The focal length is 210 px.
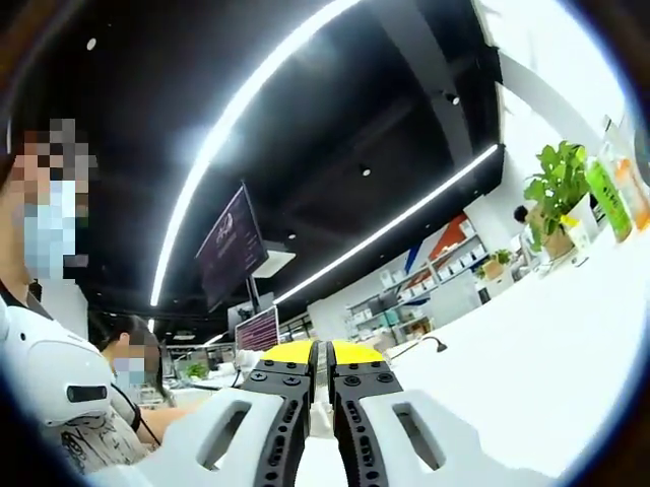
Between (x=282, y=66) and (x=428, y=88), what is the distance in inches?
67.22

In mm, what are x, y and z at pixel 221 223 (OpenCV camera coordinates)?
(-468, -88, 918)

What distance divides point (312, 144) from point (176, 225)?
1.808 m

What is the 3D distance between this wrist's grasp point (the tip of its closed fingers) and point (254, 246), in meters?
0.682

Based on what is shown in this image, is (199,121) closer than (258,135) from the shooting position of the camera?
Yes

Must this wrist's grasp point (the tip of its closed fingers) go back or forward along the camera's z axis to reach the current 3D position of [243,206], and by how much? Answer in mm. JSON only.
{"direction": "forward", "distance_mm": 695}

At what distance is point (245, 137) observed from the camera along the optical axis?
6.124ft

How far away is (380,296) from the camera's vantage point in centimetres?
400.3

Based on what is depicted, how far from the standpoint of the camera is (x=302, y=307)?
5.779 metres

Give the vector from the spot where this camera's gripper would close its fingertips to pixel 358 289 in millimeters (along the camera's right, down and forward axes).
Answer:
(947, 1221, 5542)

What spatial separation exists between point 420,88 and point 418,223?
3.144 m

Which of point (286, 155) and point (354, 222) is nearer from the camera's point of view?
point (286, 155)

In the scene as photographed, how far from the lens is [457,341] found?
0.517m

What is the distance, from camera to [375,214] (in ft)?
11.987

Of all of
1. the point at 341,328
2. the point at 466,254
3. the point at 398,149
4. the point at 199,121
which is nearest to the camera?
the point at 199,121

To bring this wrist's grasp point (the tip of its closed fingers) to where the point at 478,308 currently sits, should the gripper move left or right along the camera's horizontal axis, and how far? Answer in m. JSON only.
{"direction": "right", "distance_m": 0.788}

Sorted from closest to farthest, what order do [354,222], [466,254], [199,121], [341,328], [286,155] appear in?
[199,121] < [286,155] < [354,222] < [466,254] < [341,328]

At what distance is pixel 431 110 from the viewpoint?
211.2 centimetres

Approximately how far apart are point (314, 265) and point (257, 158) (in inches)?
109.63

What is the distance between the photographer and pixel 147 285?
10.155 ft

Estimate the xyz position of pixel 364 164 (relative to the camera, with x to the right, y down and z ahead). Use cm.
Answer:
(54.6, -102.8, 266.4)

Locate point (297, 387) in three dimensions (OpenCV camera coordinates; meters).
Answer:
(-0.009, 0.053, 0.065)

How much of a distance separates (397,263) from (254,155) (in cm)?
470.5

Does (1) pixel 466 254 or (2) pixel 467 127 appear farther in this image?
(1) pixel 466 254

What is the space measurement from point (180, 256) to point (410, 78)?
157.38 inches

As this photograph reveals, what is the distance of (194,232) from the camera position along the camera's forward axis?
8.605 ft

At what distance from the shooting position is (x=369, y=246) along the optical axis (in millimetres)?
4572
